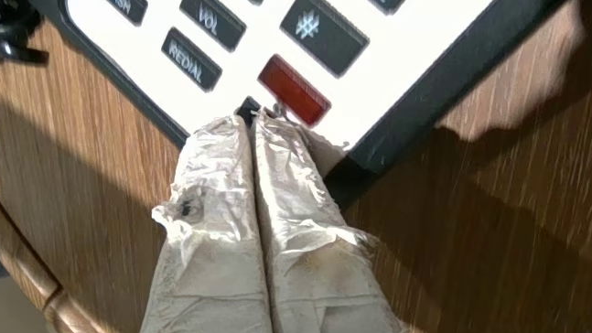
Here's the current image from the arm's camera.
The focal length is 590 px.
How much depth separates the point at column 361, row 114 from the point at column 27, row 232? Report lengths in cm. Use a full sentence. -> The point at column 27, row 232 is more remote from the camera than the point at column 361, row 114 by 12.4 cm.
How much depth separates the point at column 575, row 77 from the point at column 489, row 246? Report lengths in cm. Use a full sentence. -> The point at column 489, row 246 is more remote from the camera than the point at column 575, row 77 by 2.3 cm.
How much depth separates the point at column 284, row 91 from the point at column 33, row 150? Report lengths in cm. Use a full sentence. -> The point at column 33, row 150 is more remote from the camera than the point at column 284, row 91 by 10.0 cm.
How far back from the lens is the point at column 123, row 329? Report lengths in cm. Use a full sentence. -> The camera sees the point at column 123, row 329 at a depth of 22.4 cm.
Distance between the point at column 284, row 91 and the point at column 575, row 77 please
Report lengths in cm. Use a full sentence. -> The real-world distance between the point at column 284, row 91 and the point at column 575, row 77 is approximately 5.7 cm.
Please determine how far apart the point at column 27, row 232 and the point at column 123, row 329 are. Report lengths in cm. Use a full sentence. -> The estimated distance from the point at column 123, row 329 to the point at column 27, row 232 is 5.8 cm.
